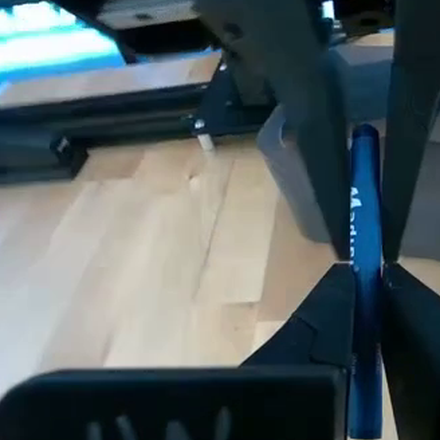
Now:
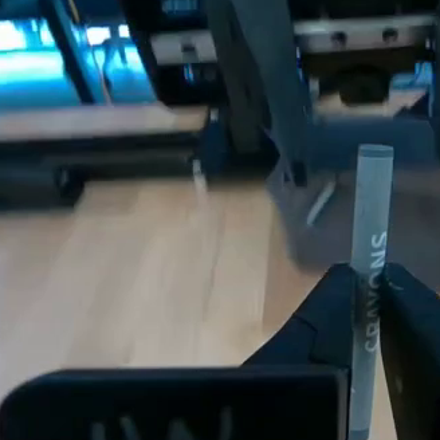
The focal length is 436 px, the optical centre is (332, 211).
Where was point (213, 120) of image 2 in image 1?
[222, 71]
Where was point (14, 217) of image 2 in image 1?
[17, 189]
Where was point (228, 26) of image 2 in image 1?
moved
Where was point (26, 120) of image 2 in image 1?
[38, 86]
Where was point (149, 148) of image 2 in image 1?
[153, 108]
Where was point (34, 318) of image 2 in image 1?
[23, 297]
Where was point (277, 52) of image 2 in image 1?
moved
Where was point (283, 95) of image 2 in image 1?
moved
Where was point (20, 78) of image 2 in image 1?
[75, 53]
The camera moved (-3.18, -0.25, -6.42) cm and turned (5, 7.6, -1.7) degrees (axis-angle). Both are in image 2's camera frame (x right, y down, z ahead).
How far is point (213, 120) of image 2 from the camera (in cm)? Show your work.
Match in image 1: (222, 71)
Lens distortion: small
With the camera's turn undone = (222, 71) rotated by (-5, -7.6, 1.7) degrees = (165, 103)
Shift in x = 165 - 213 = -48 px
Pixels from centre = 165 - 332 = -167 px
Depth = (focal length × move right - pixels from centre × move ahead) / shift = (436 × (-3.18) - (-167) × (-6.42)) / (-48) = (-1386.48 - 1072.14) / (-48) = -2458.62 / (-48) = 51.2 cm
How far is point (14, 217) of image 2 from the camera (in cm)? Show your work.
Match in image 1: (17, 189)
Lens distortion: too large to triangulate
Depth ≈ 43.2 cm
